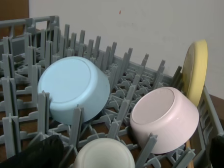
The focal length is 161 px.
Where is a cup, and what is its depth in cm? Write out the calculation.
Position in the image: (104, 158)
Edges: (75, 157), (133, 157)
Apparent size = 133 - 75 = 58 px
True size: about 5.5 cm
Depth = focal length * true size / apparent size = 161 * 5.5 / 58 = 15.3 cm
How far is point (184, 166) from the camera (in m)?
0.220
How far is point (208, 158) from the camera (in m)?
0.256
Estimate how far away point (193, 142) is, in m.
0.319
